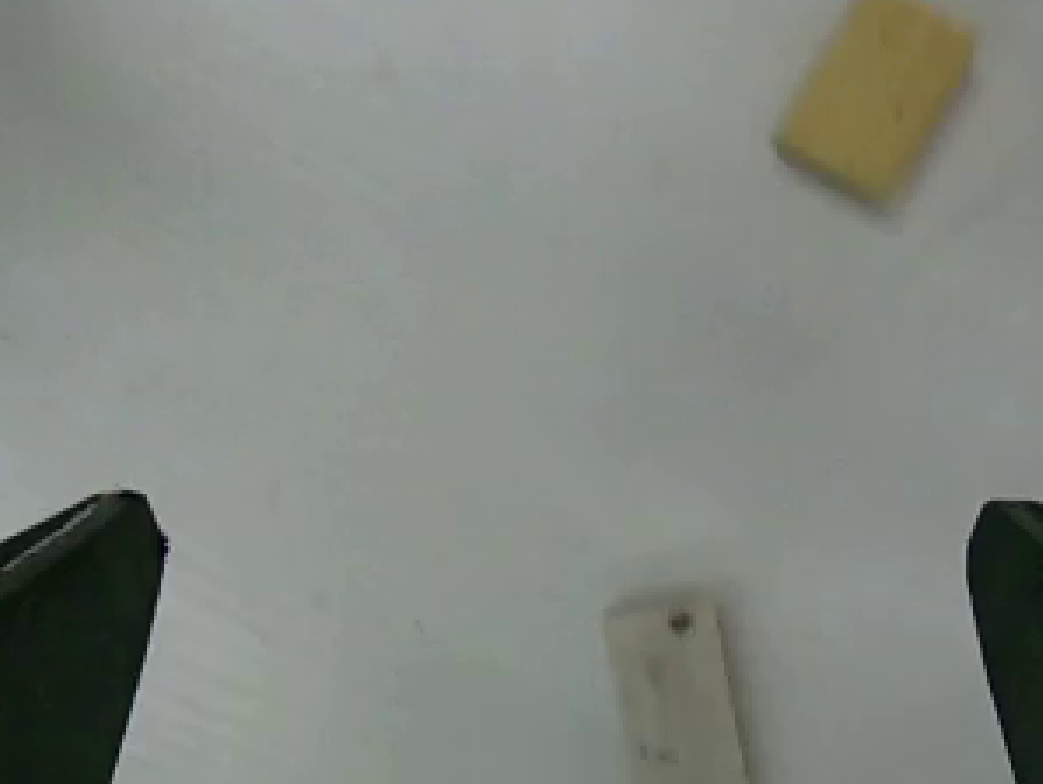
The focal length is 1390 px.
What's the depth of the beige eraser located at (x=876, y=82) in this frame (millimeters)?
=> Maybe 235 millimeters.
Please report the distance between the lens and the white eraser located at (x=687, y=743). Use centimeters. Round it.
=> It's 24 centimeters away.
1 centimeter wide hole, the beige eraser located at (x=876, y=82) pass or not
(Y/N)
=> N
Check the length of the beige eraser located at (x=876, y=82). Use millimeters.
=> Roughly 35 millimeters.
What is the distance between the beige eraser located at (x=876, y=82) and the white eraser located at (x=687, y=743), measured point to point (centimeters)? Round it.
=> About 12 centimeters, straight-line.
